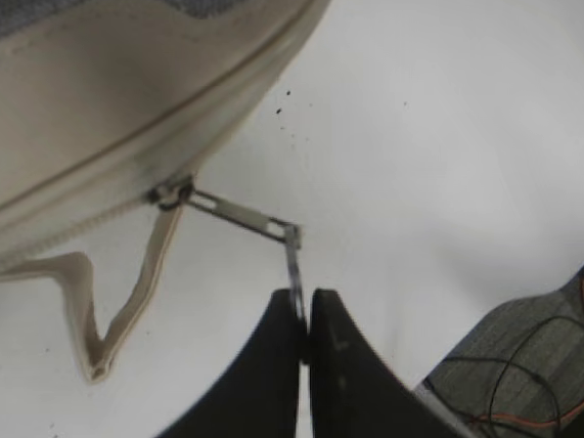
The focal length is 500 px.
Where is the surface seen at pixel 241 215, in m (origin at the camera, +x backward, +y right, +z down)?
(-0.261, -0.026, -0.002)

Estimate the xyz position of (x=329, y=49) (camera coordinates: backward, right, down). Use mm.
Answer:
(-275, 21, -94)

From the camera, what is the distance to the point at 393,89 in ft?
0.94

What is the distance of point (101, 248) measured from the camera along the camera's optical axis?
239 mm

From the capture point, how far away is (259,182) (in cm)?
26.3

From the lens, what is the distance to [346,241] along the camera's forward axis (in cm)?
28.0

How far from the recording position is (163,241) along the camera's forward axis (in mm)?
248

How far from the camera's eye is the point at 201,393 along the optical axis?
25.6cm

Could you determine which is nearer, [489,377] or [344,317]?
[344,317]

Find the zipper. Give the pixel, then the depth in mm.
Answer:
(174,191), 249 mm

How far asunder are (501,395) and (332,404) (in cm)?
138.2

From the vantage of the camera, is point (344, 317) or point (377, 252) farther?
point (377, 252)

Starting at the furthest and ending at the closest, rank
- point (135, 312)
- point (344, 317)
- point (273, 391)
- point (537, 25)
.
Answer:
point (537, 25), point (135, 312), point (344, 317), point (273, 391)

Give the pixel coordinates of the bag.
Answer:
[89,97]

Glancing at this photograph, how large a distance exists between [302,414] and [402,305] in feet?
0.27

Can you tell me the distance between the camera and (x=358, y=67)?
280mm

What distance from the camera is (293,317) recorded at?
0.336ft

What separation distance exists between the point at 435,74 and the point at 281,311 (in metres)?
0.23

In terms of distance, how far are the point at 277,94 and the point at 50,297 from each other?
14.8 cm
